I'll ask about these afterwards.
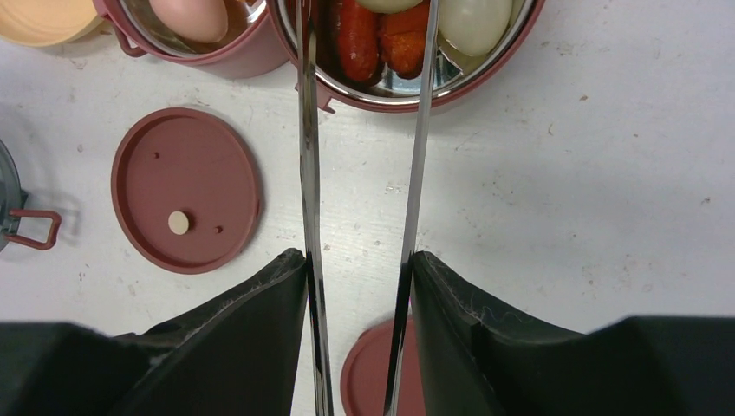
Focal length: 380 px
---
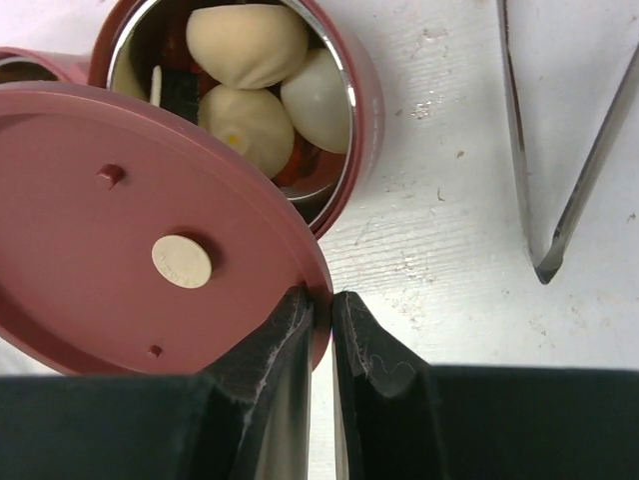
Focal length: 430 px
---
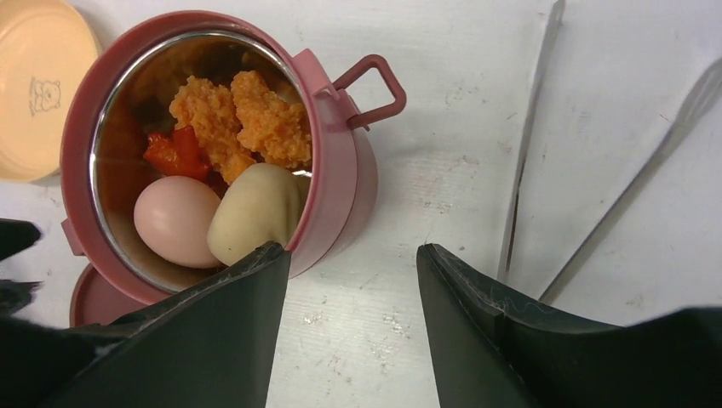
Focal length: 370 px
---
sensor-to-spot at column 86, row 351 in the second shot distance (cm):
19.3
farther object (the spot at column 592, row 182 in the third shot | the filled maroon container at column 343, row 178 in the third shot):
spot at column 592, row 182 in the third shot
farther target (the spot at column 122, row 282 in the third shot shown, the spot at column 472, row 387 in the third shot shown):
spot at column 122, row 282 in the third shot shown
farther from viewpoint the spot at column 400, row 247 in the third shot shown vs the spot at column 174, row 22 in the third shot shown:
spot at column 400, row 247 in the third shot shown
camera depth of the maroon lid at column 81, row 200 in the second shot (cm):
13.9
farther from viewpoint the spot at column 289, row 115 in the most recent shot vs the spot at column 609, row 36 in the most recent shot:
spot at column 609, row 36 in the most recent shot
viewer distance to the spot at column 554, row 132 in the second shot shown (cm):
24.9
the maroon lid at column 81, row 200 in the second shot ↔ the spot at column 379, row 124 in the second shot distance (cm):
16.6
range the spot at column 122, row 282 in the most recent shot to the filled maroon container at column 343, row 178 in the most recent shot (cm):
12.5
